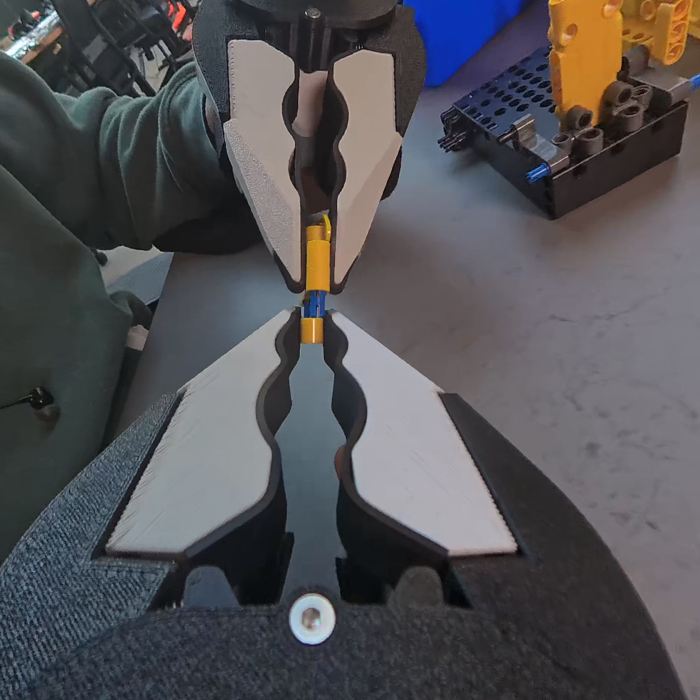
In camera coordinates, the yellow assembly at <570, 136> has a depth of 7.3 inches.
The actual distance between the beam at <316, 256> and the yellow assembly at <570, 136> is close to 5.2 inches.
When the beam at <316, 256> and the point at <35, 62> are compared by camera distance, the farther is the point at <35, 62>.
Of the point at <309, 90> and the blue pin at <312, 309>, the shallower in depth is the blue pin at <312, 309>.
In camera coordinates, the point at <657, 91> has a depth of 7.0 inches.
